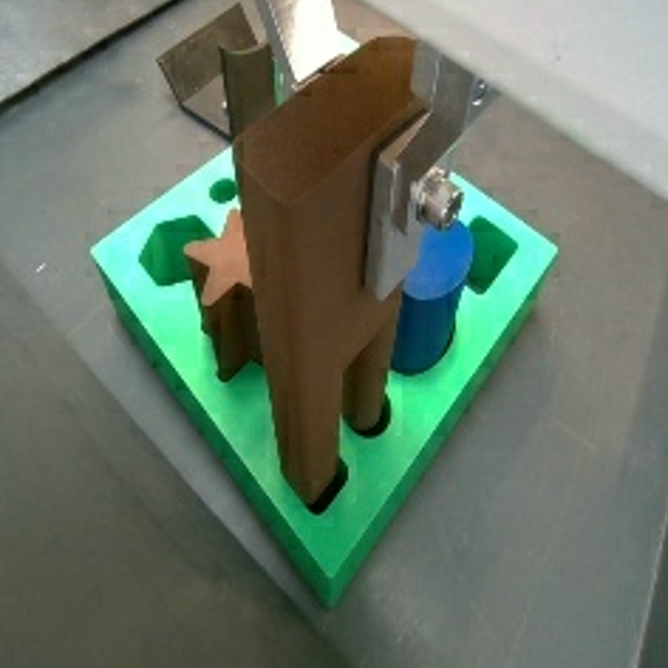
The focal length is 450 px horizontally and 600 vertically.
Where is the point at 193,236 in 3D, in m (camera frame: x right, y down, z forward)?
(-0.104, -0.054, 0.325)

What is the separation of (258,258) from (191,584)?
143mm

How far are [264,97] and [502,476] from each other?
34.3cm

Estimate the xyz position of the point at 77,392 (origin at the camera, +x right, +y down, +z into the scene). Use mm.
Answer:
(-161, 27, 274)

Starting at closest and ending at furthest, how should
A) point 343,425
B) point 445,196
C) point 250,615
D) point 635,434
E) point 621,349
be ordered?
point 445,196 < point 250,615 < point 343,425 < point 635,434 < point 621,349

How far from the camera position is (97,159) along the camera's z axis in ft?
1.384

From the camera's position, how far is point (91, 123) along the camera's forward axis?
449 millimetres

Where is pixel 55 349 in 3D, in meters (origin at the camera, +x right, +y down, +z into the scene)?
(-0.190, 0.008, 0.296)

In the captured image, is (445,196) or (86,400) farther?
(86,400)

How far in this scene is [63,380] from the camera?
10.78 inches

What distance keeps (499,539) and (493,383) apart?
0.083 meters

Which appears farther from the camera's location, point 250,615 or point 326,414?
point 250,615

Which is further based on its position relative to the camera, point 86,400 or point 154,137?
point 154,137

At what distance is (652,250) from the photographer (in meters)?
0.379

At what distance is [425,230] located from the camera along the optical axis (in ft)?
0.784

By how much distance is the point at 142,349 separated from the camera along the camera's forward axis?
31.5 centimetres

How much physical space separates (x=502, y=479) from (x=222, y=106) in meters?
0.375

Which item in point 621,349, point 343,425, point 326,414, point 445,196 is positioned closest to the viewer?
point 445,196

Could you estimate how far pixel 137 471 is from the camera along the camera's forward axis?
9.78 inches

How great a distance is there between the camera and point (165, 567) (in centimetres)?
20.8

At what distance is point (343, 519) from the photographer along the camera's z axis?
0.716 feet

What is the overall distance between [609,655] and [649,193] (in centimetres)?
32.4

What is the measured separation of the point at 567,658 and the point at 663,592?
6.4 cm
